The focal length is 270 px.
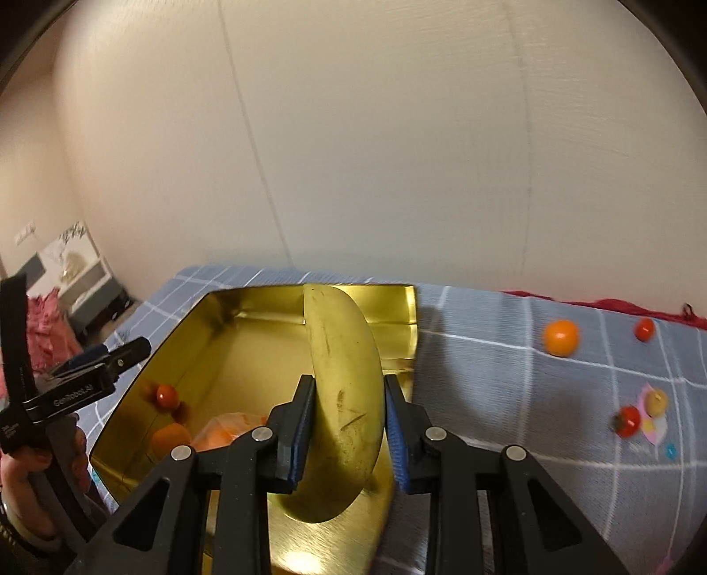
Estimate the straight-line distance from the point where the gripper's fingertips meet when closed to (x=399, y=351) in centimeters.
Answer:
13.8

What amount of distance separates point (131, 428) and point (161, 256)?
800 millimetres

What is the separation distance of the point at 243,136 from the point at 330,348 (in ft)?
1.39

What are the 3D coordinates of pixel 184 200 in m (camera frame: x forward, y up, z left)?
(0.532, 0.260, 0.391)

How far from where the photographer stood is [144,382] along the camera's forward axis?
9.18 inches

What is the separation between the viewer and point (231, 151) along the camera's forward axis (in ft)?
1.27

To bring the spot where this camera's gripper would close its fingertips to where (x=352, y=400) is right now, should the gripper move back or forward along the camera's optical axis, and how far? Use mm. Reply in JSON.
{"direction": "back", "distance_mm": 31}

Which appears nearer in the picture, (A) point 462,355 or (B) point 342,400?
(B) point 342,400

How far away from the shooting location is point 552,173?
0.679 feet

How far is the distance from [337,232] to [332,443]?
1.170 ft

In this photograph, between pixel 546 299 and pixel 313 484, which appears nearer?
pixel 313 484

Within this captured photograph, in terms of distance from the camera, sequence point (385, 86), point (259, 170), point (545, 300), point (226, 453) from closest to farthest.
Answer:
point (226, 453) → point (385, 86) → point (545, 300) → point (259, 170)

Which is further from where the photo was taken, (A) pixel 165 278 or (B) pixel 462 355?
(A) pixel 165 278

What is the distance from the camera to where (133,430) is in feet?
0.68

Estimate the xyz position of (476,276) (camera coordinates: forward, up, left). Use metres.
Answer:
(0.339, 0.044, -0.175)

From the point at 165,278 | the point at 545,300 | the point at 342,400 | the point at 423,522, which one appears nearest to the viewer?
the point at 342,400

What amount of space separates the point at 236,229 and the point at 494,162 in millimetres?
480

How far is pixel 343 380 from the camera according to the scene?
0.335ft

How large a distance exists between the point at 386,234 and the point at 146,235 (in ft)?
2.94

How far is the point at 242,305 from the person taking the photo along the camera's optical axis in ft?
1.14

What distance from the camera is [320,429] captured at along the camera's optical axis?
9.5 centimetres

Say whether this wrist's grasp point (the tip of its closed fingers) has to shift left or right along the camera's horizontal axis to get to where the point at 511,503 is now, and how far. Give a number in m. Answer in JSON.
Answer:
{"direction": "right", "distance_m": 0.040}

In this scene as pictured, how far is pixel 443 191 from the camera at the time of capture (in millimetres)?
291

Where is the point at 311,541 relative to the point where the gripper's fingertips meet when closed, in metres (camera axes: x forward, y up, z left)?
(0.007, -0.126, 0.026)

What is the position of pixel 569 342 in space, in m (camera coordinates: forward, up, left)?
(0.189, -0.032, -0.207)

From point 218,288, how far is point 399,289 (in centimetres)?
34.7

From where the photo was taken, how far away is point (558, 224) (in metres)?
0.24
